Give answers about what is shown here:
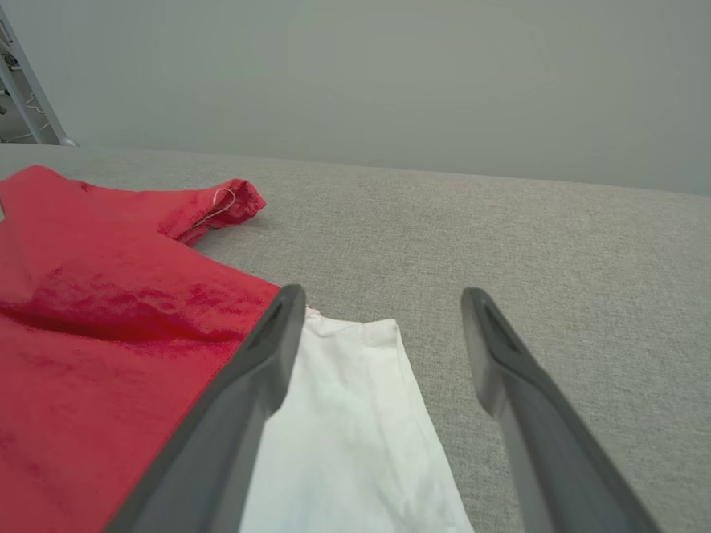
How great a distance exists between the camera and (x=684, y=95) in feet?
1.430

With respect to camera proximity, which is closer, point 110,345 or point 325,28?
point 110,345

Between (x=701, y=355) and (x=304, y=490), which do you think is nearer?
(x=304, y=490)

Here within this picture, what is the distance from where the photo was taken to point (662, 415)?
182mm

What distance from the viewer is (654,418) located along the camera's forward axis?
0.592 feet

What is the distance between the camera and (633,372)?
0.655 ft

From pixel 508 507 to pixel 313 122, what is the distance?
554 mm

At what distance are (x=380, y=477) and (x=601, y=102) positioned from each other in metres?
0.508

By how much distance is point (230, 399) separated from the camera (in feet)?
0.235

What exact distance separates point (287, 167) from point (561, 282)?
0.890ft

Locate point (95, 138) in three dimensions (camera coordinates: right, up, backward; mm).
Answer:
(-496, 245, -758)

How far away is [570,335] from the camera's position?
0.218 meters

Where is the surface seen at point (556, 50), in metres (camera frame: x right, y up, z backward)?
(0.234, 0.252, -0.446)

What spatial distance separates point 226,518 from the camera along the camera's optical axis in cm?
6.1

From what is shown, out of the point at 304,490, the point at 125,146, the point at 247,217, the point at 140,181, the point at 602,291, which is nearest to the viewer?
the point at 304,490

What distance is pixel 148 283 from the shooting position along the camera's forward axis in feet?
0.646

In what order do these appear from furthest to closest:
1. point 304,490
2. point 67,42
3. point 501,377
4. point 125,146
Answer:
point 125,146 → point 67,42 → point 304,490 → point 501,377

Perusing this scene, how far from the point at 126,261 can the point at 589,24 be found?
510 mm

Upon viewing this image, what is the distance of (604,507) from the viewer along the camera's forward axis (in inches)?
2.16

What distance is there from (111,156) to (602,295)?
471 mm

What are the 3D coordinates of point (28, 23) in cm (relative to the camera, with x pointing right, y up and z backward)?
(-53.3, 39.6, -63.0)

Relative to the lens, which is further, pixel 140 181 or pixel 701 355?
pixel 140 181
